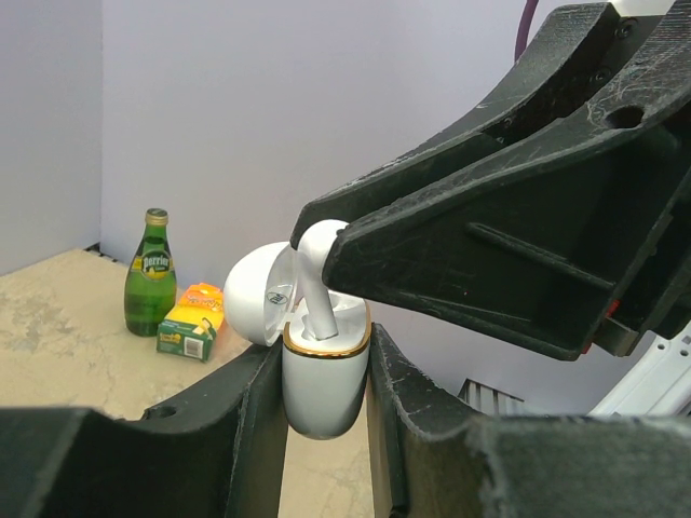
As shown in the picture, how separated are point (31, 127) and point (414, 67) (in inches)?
21.60

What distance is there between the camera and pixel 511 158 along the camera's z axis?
102 mm

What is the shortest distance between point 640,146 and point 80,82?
2.541ft

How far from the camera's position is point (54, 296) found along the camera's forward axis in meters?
0.63

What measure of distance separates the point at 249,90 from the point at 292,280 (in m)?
0.58

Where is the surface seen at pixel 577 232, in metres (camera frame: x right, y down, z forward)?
(0.061, -0.008, 0.113)

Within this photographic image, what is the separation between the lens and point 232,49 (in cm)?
61.1

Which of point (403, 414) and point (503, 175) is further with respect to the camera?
point (503, 175)

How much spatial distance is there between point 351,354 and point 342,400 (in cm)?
1.3

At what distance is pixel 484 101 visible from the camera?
0.14 meters

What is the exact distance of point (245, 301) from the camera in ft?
0.34

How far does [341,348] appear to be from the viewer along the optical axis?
0.348 feet

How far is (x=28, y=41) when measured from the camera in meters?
0.55

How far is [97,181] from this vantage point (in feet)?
2.46

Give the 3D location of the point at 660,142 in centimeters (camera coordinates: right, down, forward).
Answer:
(7.7, -3.0, 10.4)

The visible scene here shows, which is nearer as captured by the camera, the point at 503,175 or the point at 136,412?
the point at 503,175

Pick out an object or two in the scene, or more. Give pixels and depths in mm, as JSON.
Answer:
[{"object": "bottle", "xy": [149, 283], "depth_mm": 565}, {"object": "earbud", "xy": [310, 259], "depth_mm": 98}, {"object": "open charging case", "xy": [324, 383], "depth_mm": 106}]

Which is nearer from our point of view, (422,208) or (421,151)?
(422,208)
